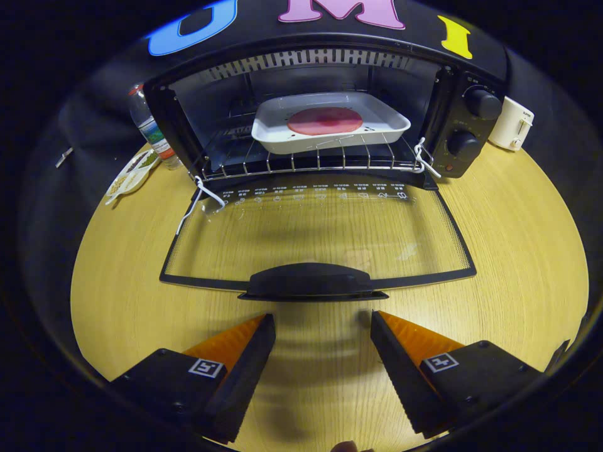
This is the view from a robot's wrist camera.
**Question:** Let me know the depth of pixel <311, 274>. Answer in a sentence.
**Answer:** Seen from the camera, pixel <311, 274> lies at a depth of 16.7 cm.

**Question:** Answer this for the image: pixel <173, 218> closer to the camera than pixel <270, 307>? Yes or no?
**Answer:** No

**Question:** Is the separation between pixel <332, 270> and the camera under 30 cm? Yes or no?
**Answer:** Yes

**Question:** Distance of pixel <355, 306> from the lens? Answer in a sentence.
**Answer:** The distance between the lens and pixel <355, 306> is 14.7 cm.

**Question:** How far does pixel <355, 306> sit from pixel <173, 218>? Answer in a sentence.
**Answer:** distance from pixel <173, 218> to pixel <355, 306> is roughly 26.3 cm

